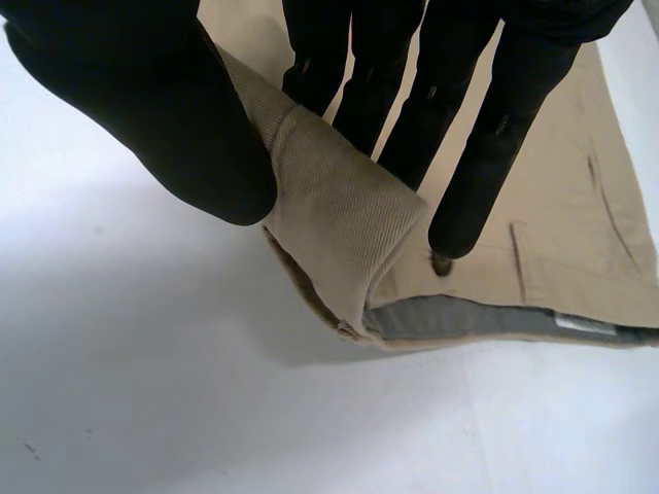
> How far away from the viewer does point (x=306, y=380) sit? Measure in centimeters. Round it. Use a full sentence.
In camera coordinates, point (x=306, y=380) has a depth of 18 cm.
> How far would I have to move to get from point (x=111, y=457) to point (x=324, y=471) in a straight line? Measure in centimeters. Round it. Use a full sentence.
The segment joining point (x=111, y=457) and point (x=324, y=471) has a length of 9 cm.
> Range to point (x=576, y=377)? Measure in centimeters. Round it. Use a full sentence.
From where the picture was taken, point (x=576, y=377) is about 27 cm away.
